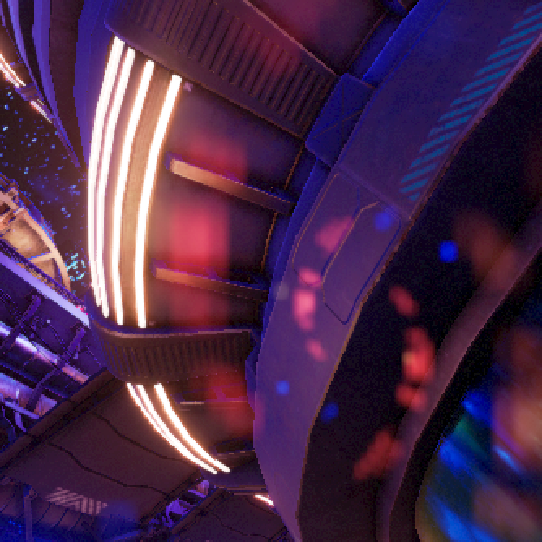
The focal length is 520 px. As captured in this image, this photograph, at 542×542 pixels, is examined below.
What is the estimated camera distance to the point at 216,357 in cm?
419

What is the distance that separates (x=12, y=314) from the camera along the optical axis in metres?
13.9

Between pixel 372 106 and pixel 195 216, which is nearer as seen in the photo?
pixel 372 106

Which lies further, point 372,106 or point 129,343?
point 129,343

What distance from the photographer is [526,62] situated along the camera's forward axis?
2080 millimetres

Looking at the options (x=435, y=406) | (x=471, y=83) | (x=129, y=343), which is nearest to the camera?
(x=471, y=83)

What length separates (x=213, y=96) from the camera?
3.33m

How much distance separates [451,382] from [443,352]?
0.16 meters

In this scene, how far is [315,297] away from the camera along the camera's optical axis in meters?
2.72

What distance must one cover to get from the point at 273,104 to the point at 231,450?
341 centimetres

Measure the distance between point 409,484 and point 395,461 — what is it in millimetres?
197

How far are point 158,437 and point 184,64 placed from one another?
28.9 feet

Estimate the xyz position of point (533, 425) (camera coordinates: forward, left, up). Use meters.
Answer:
(2.34, -1.30, -0.77)

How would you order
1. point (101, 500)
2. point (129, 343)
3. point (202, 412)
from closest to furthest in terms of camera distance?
point (129, 343), point (202, 412), point (101, 500)

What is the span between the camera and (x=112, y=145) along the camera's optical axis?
11.5ft

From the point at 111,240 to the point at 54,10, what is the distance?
5.94 m

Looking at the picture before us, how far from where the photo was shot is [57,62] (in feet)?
28.2

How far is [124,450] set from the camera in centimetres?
1031

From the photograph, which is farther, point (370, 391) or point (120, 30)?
point (120, 30)

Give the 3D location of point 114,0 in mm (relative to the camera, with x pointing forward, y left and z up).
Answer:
(3341, 845, 1504)

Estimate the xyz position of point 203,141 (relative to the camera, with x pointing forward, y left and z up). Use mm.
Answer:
(3436, 380, 771)

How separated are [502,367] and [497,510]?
784 millimetres

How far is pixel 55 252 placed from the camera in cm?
1970
